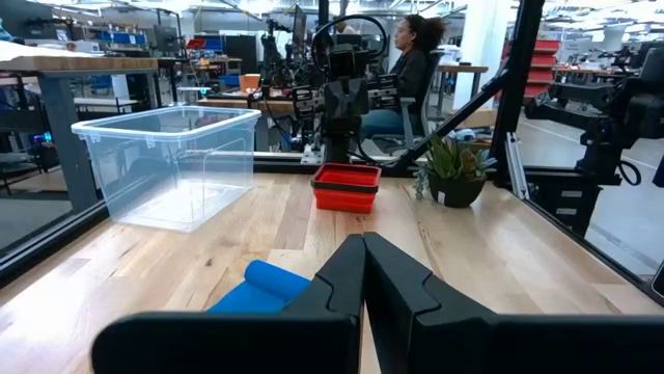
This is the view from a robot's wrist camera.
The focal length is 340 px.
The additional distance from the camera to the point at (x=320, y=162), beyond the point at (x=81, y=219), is 28 centimetres.
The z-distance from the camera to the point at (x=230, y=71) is 349 centimetres.
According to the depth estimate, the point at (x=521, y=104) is 70 centimetres from the camera.
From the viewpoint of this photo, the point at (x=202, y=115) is 66 centimetres away.
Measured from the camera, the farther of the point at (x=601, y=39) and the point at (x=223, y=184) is the point at (x=601, y=39).
